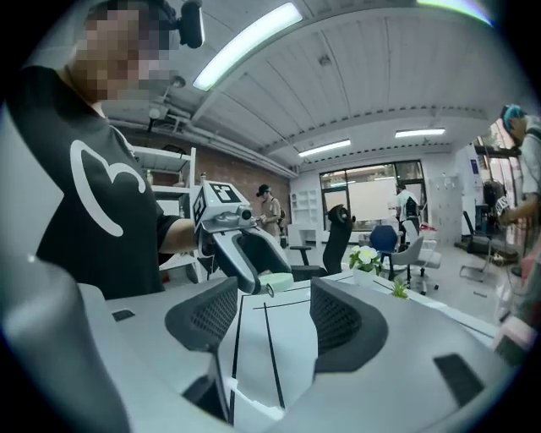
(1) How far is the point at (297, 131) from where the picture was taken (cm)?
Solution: Approximately 253.6 cm.
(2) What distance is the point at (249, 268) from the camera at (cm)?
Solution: Depth: 14.3 cm.
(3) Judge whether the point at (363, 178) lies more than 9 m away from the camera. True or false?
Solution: false
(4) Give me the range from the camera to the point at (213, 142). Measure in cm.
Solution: 203.5 cm or so.
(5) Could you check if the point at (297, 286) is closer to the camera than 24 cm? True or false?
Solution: false
